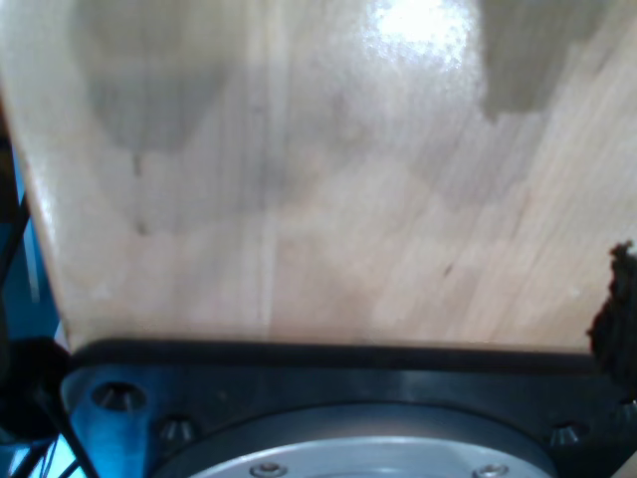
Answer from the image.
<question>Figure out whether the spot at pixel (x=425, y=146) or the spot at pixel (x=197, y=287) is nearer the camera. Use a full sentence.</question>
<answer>Between the spot at pixel (x=197, y=287) and the spot at pixel (x=425, y=146), the one closer to the camera is the spot at pixel (x=425, y=146).</answer>
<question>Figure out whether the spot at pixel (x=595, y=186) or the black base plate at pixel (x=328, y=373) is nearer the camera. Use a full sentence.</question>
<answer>Between the black base plate at pixel (x=328, y=373) and the spot at pixel (x=595, y=186), the one closer to the camera is the spot at pixel (x=595, y=186).</answer>
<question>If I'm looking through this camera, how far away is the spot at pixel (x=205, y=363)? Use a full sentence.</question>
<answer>The image puts the spot at pixel (x=205, y=363) at a depth of 5.3 inches.</answer>
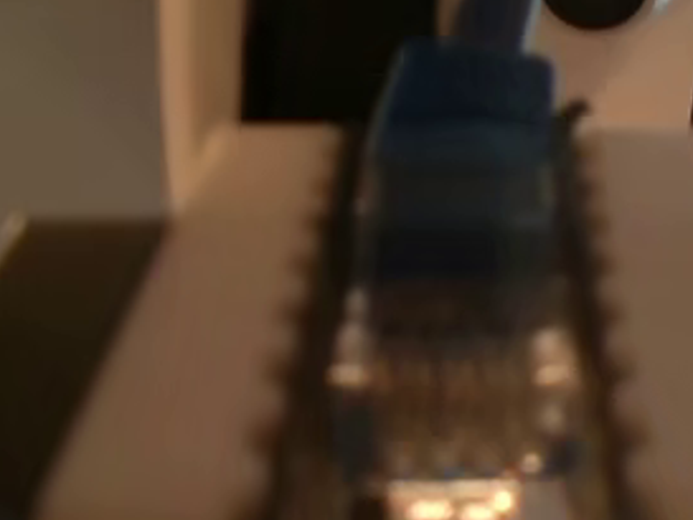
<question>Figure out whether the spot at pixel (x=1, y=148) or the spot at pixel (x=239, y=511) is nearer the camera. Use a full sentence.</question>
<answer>Between the spot at pixel (x=239, y=511) and the spot at pixel (x=1, y=148), the one closer to the camera is the spot at pixel (x=239, y=511).</answer>
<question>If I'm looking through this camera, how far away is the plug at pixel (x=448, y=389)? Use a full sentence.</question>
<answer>The image puts the plug at pixel (x=448, y=389) at a depth of 3.7 inches.</answer>
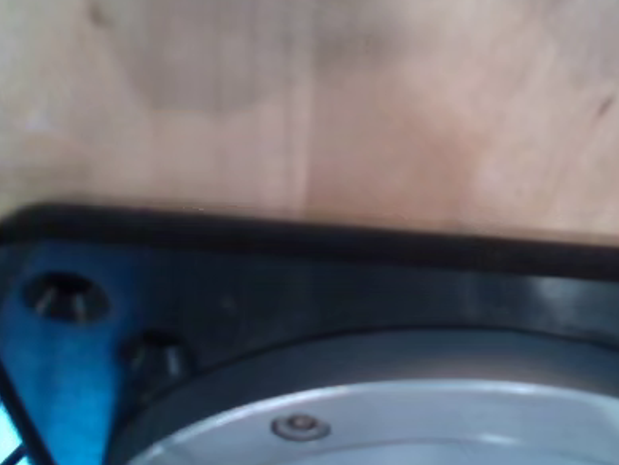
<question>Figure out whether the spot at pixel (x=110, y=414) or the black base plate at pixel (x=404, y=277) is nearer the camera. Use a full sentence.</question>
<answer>Between the black base plate at pixel (x=404, y=277) and the spot at pixel (x=110, y=414), the one closer to the camera is the black base plate at pixel (x=404, y=277).</answer>
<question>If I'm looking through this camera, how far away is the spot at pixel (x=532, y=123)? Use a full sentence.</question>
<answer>The image puts the spot at pixel (x=532, y=123) at a depth of 4.6 inches.</answer>
